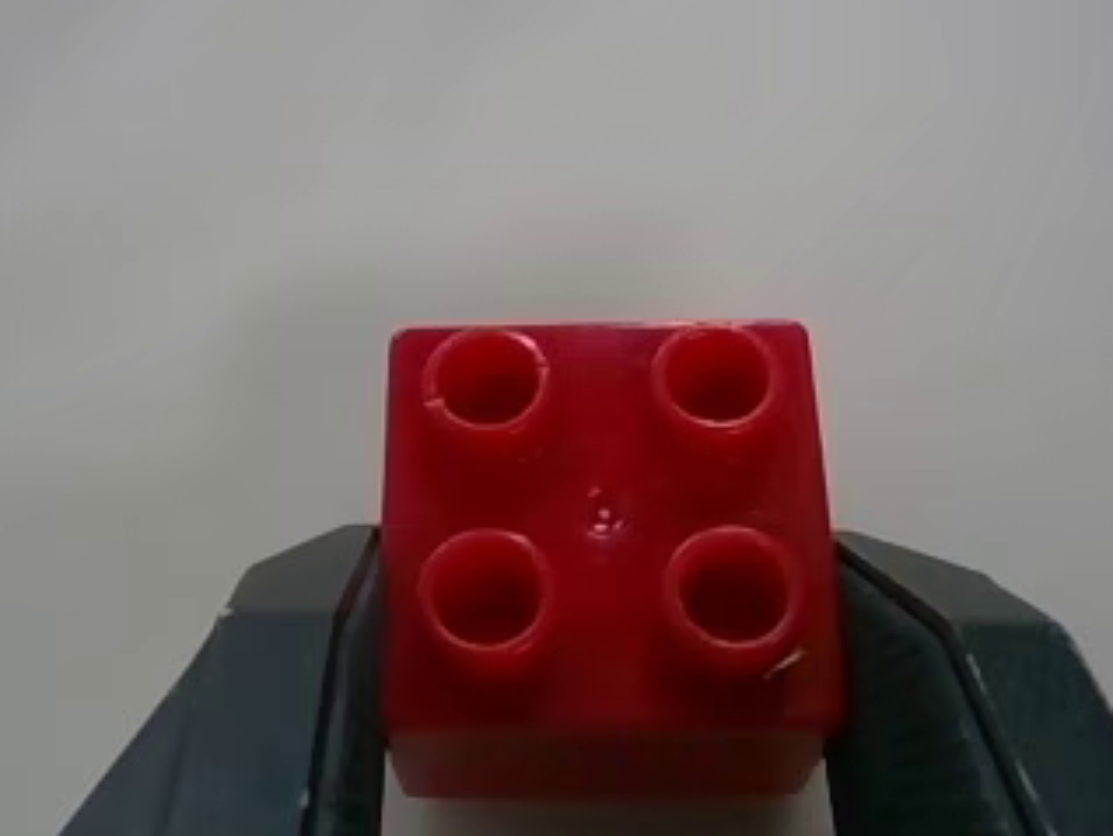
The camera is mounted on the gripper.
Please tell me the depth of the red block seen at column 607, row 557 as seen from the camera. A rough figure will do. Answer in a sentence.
Looking through the camera, the red block seen at column 607, row 557 is about 4 inches away.

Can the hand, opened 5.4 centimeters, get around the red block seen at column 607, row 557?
Yes.

